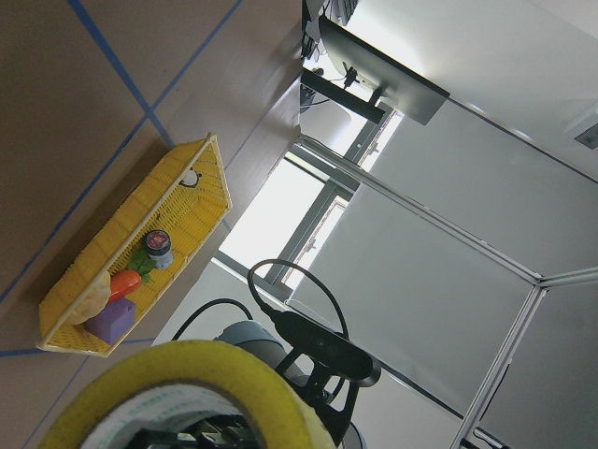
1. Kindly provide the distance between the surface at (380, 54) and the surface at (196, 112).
16.4 inches
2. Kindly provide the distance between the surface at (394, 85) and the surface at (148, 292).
28.2 inches
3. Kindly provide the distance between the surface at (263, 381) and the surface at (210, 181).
27.8 inches
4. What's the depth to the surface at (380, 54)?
35.4 inches
